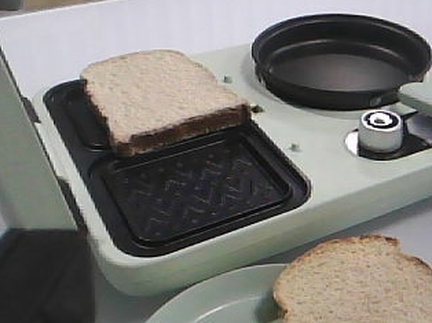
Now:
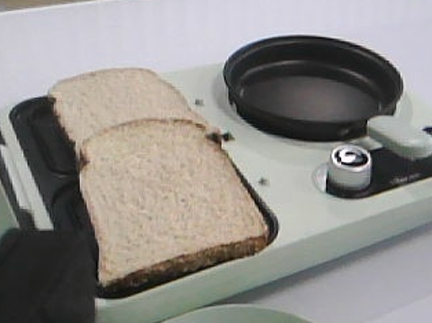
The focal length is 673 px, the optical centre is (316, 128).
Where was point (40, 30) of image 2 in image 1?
[71, 27]
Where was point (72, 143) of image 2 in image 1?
[105, 119]
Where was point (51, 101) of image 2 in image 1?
[83, 83]
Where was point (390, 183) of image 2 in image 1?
[422, 144]
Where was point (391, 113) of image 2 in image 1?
[421, 80]
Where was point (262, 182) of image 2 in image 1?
[293, 148]
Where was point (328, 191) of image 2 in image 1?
[360, 154]
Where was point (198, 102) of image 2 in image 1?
[227, 79]
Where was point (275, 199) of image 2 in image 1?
[307, 163]
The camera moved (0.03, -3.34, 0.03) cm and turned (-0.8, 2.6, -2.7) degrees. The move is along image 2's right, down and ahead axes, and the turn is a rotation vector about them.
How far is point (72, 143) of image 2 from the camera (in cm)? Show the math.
Same point in image 1: (105, 119)
Lens distortion: small
With the camera's turn undone = (105, 119) rotated by (0.8, -2.6, 2.7) degrees = (72, 99)
Shift in y = 99 - 143 = -44 px
Pixels from centre = 99 - 128 = -29 px
Depth = (focal length × move down - pixels from centre × move ahead) / shift = (673 × (-3.34) - (-29) × 0.03) / (-44) = (-2247.82 - (-0.87)) / (-44) = -2246.95 / (-44) = 51.1 cm
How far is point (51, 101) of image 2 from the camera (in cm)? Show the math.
Same point in image 1: (83, 83)
Lens distortion: small
With the camera's turn undone = (83, 83) rotated by (0.8, -2.6, 2.7) degrees = (51, 61)
Shift in y = 61 - 101 = -40 px
Pixels from centre = 61 - 128 = -67 px
Depth = (focal length × move down - pixels from centre × move ahead) / shift = (673 × (-3.34) - (-67) × 0.03) / (-40) = (-2247.82 - (-2.01)) / (-40) = -2245.81 / (-40) = 56.1 cm
